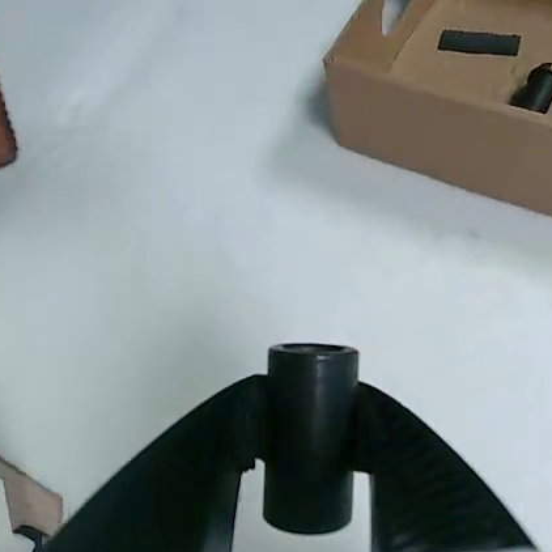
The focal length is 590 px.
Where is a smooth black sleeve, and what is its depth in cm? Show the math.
Position in the image: (310, 451)
Edges: (270, 437), (347, 440)
Size in pixels = sqrt((347 - 270)**2 + (440 - 437)**2) = 77 px
Physical size ~ 1.7 cm
Distance from the camera = focal length * physical size / size in pixels = 590 * 1.7 / 77 = 13.0 cm
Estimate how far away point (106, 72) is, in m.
0.420
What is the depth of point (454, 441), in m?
0.276
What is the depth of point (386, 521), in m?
0.090
